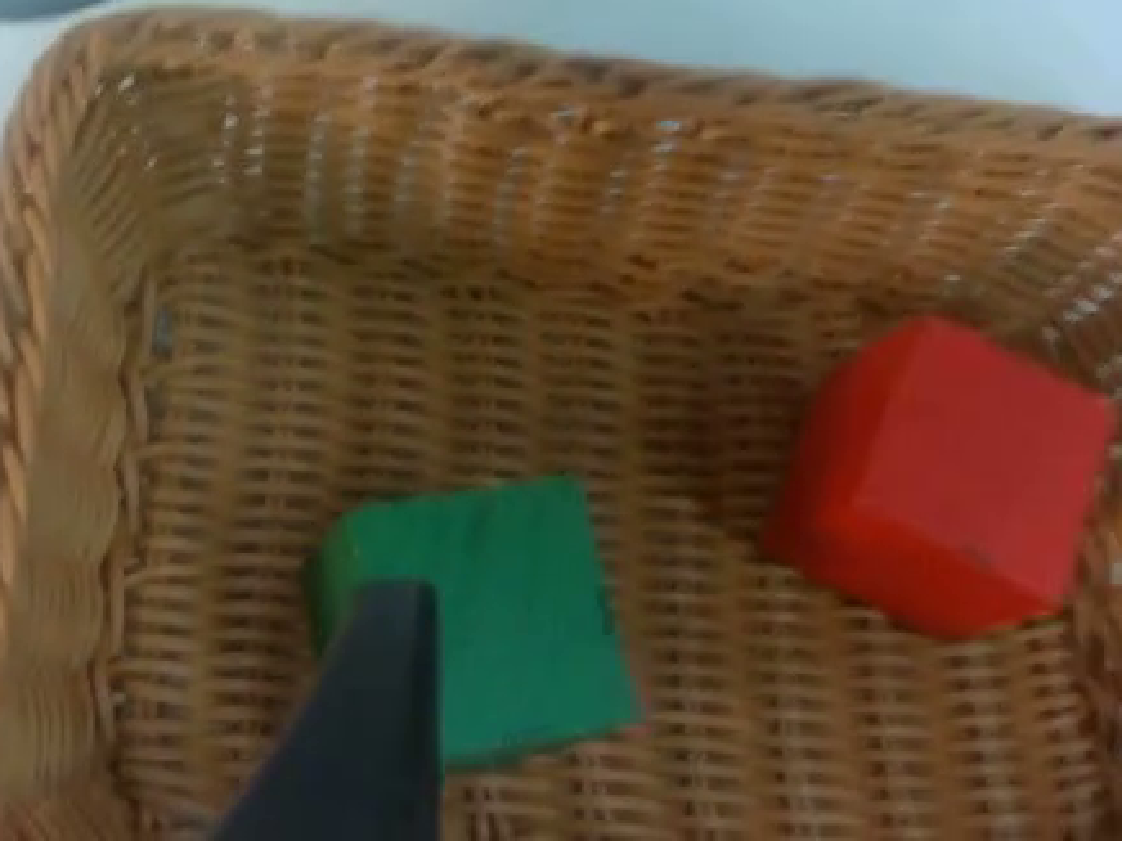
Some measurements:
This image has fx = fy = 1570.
Which way, rightward or leftward in the camera's view, must the red cube at (938, 492) be slid to knock into the green cube at (533, 667)?
leftward
Would the red cube at (938, 492) be on the right or left hand side of a person looking over the camera's shoulder?
right
If you read the photo like a line of Hebrew text, does the basket at (310, 268) come before or after the middle?
after
Compared with panning right, does panning the camera left carry less or more chance of the basket at (310, 268) blocking the middle of the view?
more
